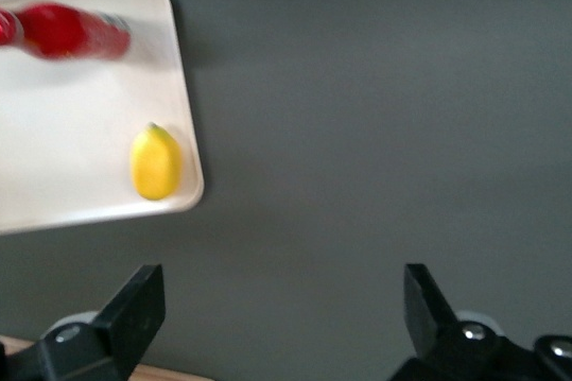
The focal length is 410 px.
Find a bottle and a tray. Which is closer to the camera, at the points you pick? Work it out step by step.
Bottle: pixel (51, 30), depth: about 32.8 cm
Tray: pixel (49, 127), depth: about 46.9 cm
Compare the depths: 32.8 < 46.9
Closer to the camera: bottle
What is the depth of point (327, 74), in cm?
46.6
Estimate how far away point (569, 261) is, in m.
0.507
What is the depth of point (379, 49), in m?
0.461
